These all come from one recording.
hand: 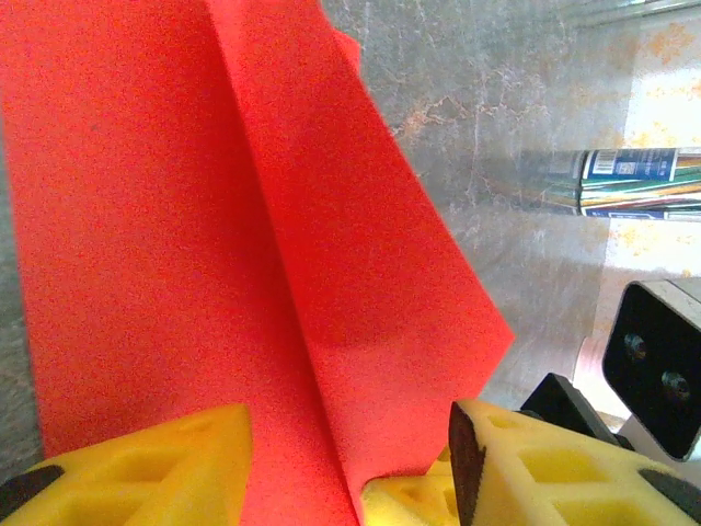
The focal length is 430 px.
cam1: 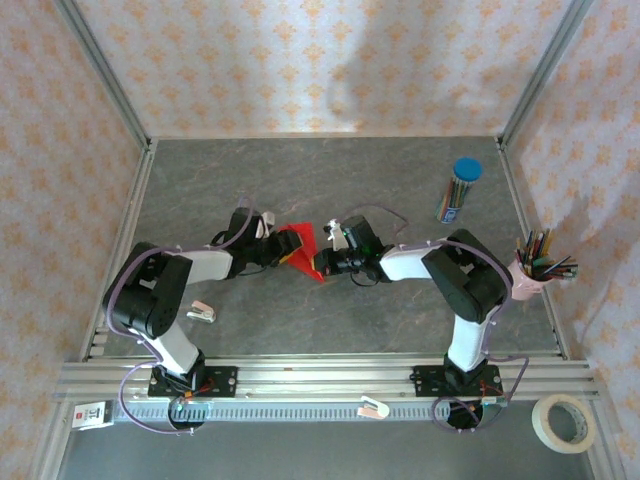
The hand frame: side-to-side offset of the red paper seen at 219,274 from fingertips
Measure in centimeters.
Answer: Left by 3.2 cm.
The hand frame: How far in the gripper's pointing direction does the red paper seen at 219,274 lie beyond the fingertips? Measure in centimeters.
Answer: 2.3 cm.
